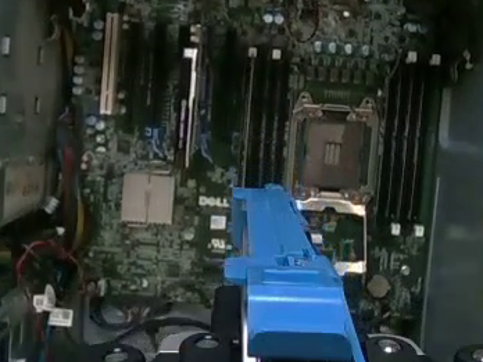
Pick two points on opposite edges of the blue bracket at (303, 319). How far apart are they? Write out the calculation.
Physical size ≈ 2.2 cm
Opposite edges: (241, 331), (349, 311)
Apparent size = √((349 − 241)² + (331 − 311)²) = 110 px
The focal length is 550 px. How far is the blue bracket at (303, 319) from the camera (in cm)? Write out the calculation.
Depth = focal length × physical size / apparent size = 550 × 2.2 / 110 = 11.0 cm
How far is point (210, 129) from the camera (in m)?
0.485
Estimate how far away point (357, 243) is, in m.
0.494
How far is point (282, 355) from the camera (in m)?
0.104
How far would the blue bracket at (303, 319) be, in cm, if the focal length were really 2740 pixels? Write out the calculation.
Depth = focal length × physical size / apparent size = 2740 × 2.2 / 110 = 54.8 cm
